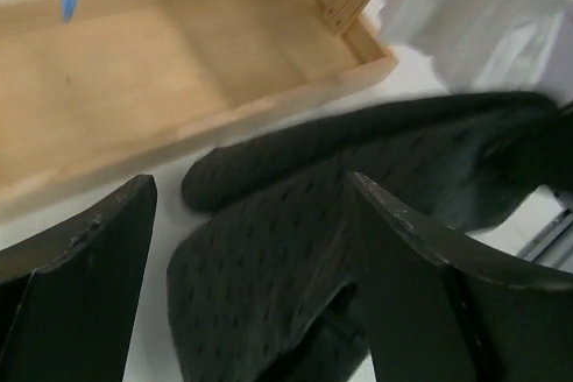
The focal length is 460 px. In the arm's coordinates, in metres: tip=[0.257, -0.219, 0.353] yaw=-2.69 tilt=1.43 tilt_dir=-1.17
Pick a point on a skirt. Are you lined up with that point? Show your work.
Skirt: pixel (308, 221)
Where the gripper would land if it went straight down: (133, 328)
Error right in the image ≈ 0.065 m
Error up in the image ≈ 0.025 m
Image right, in the arm's axes = (cos(yaw), sin(yaw)) = (cos(-2.69), sin(-2.69)) = (-0.900, -0.436)
Image up, in the arm's axes = (-sin(yaw), cos(yaw)) = (0.436, -0.900)
Move = error right × image right + error up × image up = 0.065 × (-0.900, -0.436) + 0.025 × (0.436, -0.900) = (-0.048, -0.051) m
New position = tip + move = (0.257, -0.219) + (-0.048, -0.051) = (0.209, -0.270) m
Length of the move = √((-0.048)² + (-0.051)²) = 0.070 m
Lined up (within 0.02 m)? 0.070 ≥ 0.02, so no
